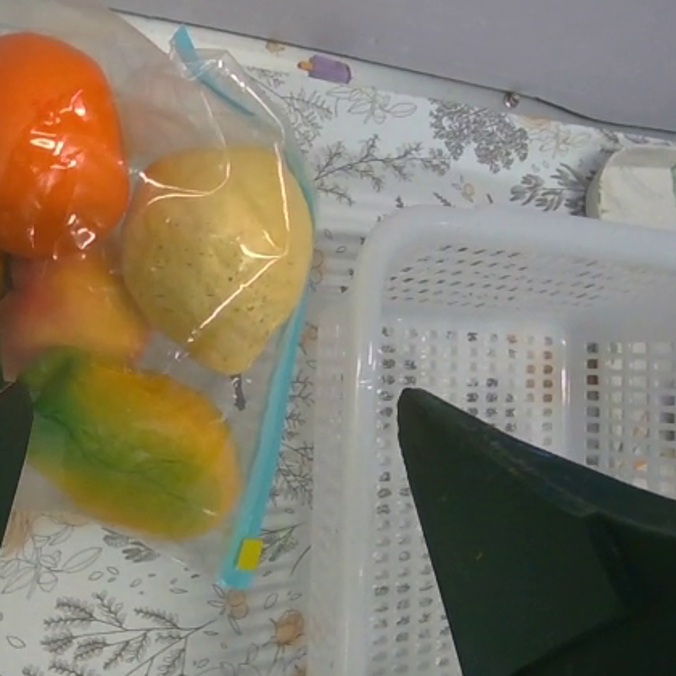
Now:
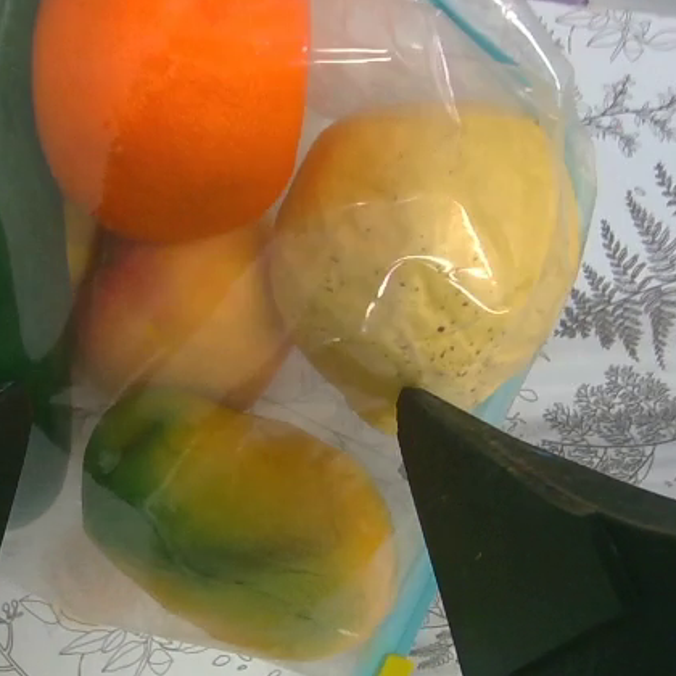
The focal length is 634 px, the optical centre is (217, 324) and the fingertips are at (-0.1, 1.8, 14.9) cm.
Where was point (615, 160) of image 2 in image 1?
[369, 193]
